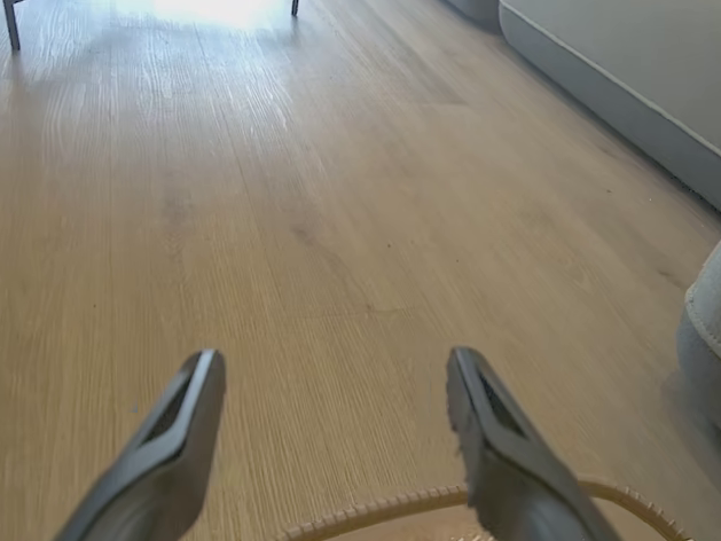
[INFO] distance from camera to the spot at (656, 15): 1.089 m
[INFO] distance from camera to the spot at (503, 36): 1.590 m
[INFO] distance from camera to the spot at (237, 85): 1.108 m
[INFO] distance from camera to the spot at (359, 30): 1.505 m
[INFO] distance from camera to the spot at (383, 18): 1.628 m
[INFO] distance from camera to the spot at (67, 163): 0.803 m
